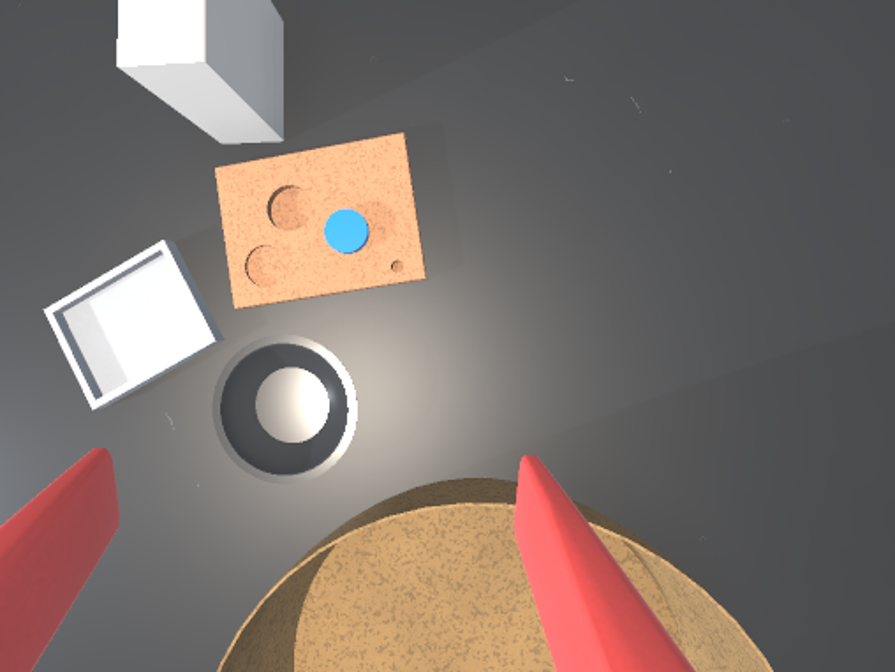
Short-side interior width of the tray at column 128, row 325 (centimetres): 6
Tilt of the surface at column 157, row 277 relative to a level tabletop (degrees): 0
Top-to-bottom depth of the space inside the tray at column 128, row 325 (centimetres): 1
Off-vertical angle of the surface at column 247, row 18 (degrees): 0
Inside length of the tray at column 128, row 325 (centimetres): 7
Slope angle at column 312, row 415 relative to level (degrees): 0
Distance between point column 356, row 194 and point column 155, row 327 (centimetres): 14
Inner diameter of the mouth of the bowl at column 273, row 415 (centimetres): 7
